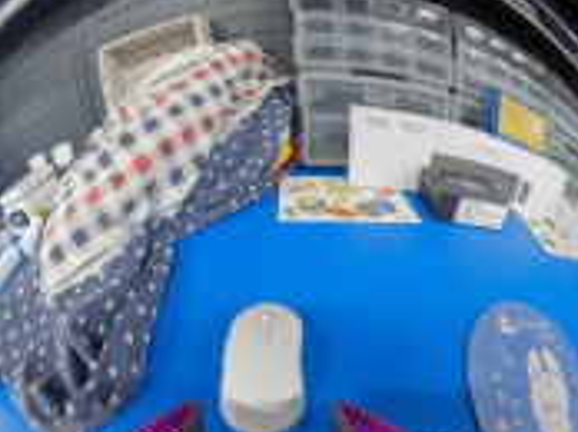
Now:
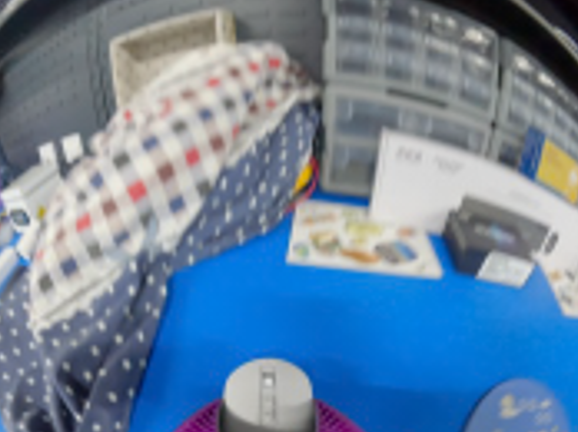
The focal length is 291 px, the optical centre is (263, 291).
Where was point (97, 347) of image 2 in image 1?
[111, 300]
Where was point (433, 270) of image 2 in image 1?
[412, 219]
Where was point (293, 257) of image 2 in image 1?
[284, 217]
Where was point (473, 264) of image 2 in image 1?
[448, 210]
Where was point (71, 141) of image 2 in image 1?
[61, 149]
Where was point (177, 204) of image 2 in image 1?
[177, 176]
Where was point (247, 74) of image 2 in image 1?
[228, 67]
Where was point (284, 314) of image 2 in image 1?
[281, 260]
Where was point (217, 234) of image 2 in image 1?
[214, 202]
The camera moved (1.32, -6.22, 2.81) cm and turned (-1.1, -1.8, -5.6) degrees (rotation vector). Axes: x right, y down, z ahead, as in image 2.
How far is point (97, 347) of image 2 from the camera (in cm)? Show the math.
In image 1: (111, 300)
Lens distortion: too large to triangulate
Depth: about 23.9 cm
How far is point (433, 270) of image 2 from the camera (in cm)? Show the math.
In image 1: (412, 219)
Lens distortion: too large to triangulate
Depth: about 34.0 cm
